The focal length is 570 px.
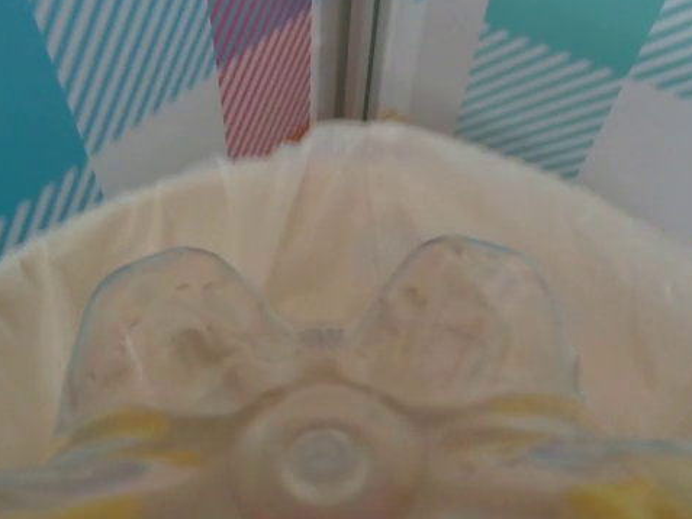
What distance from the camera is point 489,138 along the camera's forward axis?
390 millimetres

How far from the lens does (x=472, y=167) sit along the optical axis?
0.562ft

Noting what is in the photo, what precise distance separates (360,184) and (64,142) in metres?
0.14

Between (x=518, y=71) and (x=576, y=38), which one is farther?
(x=518, y=71)

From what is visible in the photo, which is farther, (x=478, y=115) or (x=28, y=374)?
(x=478, y=115)

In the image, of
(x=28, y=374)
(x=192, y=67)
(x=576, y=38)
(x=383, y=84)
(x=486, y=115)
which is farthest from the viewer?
(x=383, y=84)

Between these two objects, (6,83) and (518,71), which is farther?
(518,71)

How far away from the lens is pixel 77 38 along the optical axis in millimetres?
220

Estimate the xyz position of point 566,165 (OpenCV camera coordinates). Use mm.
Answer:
(143, -61, 371)

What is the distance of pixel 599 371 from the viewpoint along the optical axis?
0.20 m

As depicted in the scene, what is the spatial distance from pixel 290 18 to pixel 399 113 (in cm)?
11.6

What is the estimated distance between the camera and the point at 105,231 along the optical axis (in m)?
0.17

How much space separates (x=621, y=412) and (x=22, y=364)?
0.659 feet

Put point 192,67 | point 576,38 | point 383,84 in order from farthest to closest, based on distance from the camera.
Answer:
point 383,84, point 576,38, point 192,67

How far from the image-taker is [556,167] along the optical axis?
37.5 cm

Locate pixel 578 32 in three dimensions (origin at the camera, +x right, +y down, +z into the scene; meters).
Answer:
(0.127, -0.124, 0.312)

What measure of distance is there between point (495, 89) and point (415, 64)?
0.06 m

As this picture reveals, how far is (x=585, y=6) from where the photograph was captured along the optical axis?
0.30m

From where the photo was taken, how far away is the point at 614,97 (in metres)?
0.32

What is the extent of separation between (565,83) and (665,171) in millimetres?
78

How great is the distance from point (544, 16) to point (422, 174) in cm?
19.6

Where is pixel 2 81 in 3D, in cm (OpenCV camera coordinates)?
(-12.5, -6.5, 20.2)

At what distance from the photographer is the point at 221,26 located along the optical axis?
28.9 centimetres
